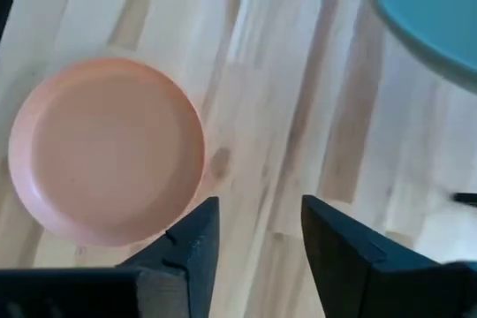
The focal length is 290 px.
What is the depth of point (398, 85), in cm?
32.9
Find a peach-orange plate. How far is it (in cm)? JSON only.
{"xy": [107, 154], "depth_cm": 29.5}
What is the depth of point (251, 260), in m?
0.304
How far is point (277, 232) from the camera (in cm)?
30.8
